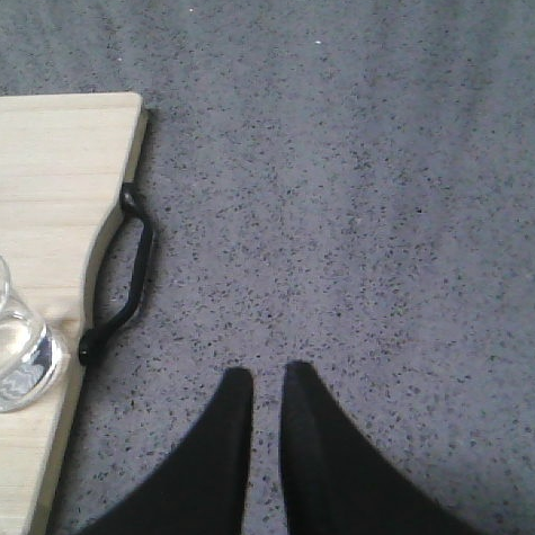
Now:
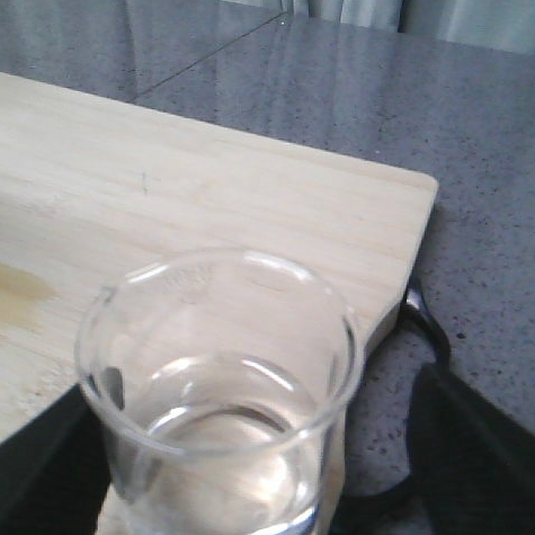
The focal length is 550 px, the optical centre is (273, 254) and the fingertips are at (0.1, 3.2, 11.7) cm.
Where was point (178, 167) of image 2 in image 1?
out of view
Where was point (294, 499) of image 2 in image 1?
[31, 338]
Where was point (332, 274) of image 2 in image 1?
[69, 201]
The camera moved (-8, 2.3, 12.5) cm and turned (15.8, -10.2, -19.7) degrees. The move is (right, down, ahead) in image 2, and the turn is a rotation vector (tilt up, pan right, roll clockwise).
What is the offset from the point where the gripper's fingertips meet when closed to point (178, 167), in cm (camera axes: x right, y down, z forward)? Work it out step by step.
Match in image 1: out of view, so can't triangulate
Depth by eye ≈ 26.9 cm
Right of the camera = (x − centre x) × depth / focal length = (178 − 273) × 26.9 / 550 = -4.6 cm
Down from the camera = (y − centre y) × depth / focal length = (167 − 254) × 26.9 / 550 = -4.3 cm
Offset = (right, down, depth) − fingertips = (-4.6, -4.3, 26.9) − (0.1, 3.2, 11.7) = (-4.7, -7.5, 15.2) cm
Between the fingers? no
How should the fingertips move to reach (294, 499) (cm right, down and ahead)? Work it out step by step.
Match in image 1: (31, 338)
Lens distortion: small
With the camera's turn undone = (31, 338) rotated by (-15.8, 10.2, 19.7) degrees = (89, 417)
Parallax in x = 89 − 294 = -205 px
Pixels from centre = 89 − 273 = -184 px
Depth = (focal length × move right − pixels from centre × move ahead) / parallax = (550 × (-8) − (-184) × 12.5) / (-205) = (-4400 − (-2300)) / (-205) = -2100 / (-205) = 10.2 cm
Right of the camera = (x − centre x) × depth / focal length = (294 − 273) × 10.2 / 550 = 0.4 cm
Down from the camera = (y − centre y) × depth / focal length = (499 − 254) × 10.2 / 550 = 4.5 cm
Offset = (right, down, depth) − fingertips = (0.4, 4.5, 10.2) − (0.1, 3.2, 11.7) = (0.3, 1.3, -1.5) cm
Between the fingers? yes
